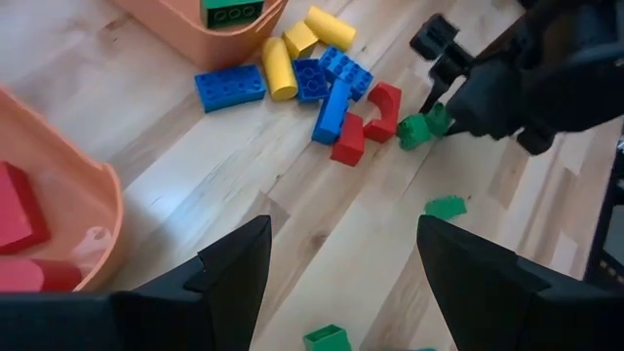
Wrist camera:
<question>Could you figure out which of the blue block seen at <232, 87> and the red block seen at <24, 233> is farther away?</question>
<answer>The blue block.</answer>
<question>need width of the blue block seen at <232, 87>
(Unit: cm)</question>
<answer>3.6 cm.</answer>
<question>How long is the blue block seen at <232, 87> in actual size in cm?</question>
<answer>6.4 cm.</answer>
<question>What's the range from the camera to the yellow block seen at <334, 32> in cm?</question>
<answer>36.9 cm.</answer>
